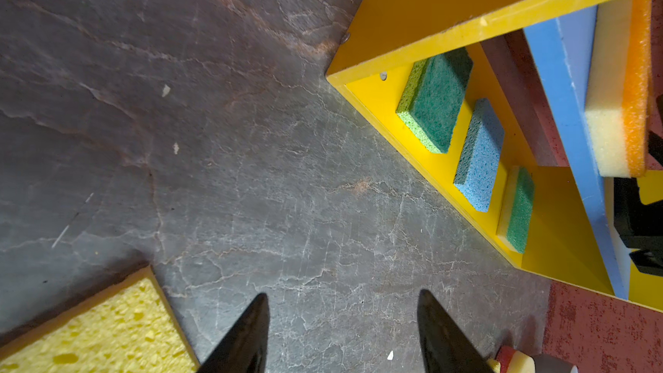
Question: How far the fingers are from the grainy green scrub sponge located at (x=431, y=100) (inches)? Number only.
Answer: 7.9

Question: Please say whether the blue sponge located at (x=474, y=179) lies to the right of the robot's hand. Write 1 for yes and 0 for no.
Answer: 1

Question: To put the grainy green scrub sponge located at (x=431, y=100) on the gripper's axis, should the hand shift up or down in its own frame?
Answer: up

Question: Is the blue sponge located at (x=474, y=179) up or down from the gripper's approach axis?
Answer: down

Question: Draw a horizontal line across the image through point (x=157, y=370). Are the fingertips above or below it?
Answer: above

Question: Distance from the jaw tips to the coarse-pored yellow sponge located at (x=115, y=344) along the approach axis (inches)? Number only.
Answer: 0.4

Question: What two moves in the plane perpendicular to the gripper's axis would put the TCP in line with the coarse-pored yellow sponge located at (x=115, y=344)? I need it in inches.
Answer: left by 4.0; down by 1.4

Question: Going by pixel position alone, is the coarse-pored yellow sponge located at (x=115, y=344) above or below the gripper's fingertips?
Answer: below

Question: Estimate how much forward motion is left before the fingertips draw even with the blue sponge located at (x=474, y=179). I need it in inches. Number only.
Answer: 8.2

